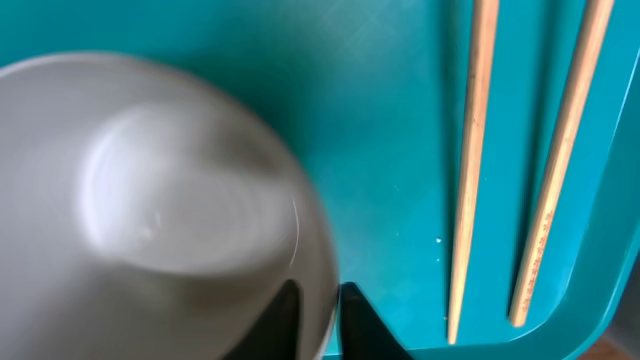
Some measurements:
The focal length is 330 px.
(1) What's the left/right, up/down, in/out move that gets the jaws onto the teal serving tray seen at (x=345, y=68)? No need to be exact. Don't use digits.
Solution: One centimetre to the right, six centimetres up, six centimetres forward.
